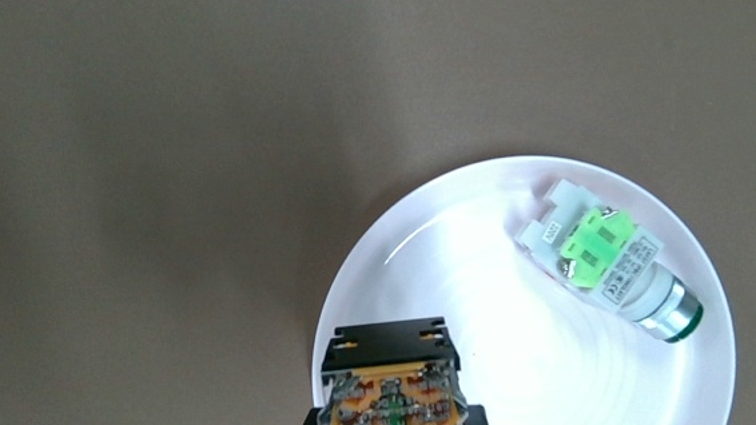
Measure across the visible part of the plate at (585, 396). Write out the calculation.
Physical size ≈ 17.5 cm
Edge pixels: (353, 249), (734, 383)
Apparent size = √((734 − 353)² + (383 − 249)²) = 404 px
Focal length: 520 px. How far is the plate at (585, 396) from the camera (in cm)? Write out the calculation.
Depth = focal length × physical size / apparent size = 520 × 17.5 / 404 = 22.5 cm
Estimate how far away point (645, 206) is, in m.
0.220
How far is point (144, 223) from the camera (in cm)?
21.9
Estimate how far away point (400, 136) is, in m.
0.226
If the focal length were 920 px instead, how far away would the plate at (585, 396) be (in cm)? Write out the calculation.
Depth = focal length × physical size / apparent size = 920 × 17.5 / 404 = 39.9 cm
